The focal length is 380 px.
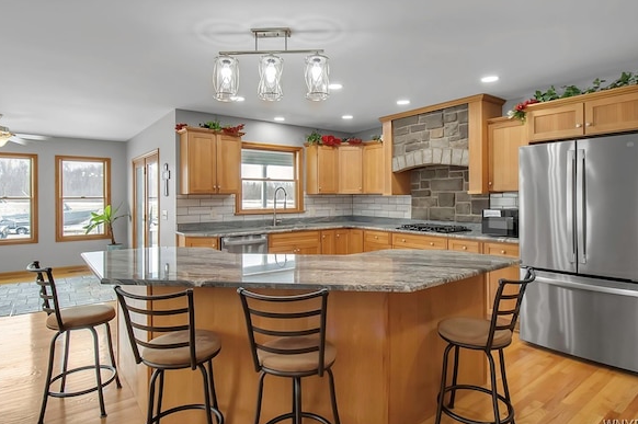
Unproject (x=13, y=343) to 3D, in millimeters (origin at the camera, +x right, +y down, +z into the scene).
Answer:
(-2895, 1247, 3623)

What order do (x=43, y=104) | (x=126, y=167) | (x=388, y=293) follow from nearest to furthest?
(x=388, y=293), (x=43, y=104), (x=126, y=167)

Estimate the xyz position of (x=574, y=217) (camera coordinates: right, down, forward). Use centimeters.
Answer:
(216, 5, 321)

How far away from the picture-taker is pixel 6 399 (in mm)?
2644

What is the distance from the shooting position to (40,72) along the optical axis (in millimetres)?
3529

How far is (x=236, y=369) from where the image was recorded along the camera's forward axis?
7.31 ft

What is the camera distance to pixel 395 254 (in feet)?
9.09

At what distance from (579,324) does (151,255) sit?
3492mm

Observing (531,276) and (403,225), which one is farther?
(403,225)

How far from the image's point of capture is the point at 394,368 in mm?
2149

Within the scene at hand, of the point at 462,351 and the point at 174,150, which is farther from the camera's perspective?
the point at 174,150

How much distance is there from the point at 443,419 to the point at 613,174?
2301 mm

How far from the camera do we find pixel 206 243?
4641 millimetres

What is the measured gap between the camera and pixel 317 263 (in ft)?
7.96

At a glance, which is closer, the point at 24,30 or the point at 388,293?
the point at 388,293

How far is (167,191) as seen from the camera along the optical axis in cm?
519

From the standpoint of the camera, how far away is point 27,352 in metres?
3.44

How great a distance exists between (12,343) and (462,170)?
532 centimetres

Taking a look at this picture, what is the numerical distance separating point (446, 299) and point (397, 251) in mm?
575

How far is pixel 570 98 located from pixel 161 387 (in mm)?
3877

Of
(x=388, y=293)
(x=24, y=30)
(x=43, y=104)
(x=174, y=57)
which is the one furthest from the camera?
(x=43, y=104)

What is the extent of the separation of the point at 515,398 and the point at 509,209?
229cm

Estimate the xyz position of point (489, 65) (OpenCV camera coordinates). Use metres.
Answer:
(1.52, -1.31, 3.36)
